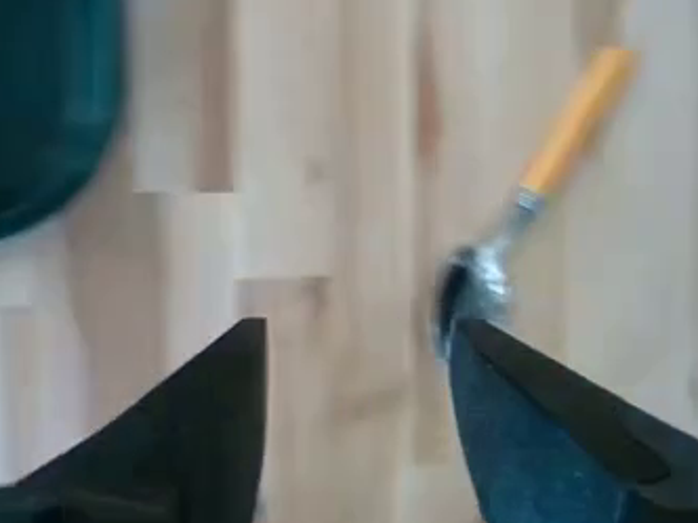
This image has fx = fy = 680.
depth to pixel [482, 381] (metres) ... 0.094
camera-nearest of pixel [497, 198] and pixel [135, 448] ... pixel [135, 448]
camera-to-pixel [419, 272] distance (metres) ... 0.345
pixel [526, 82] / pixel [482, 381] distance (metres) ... 0.296
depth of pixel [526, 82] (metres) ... 0.359
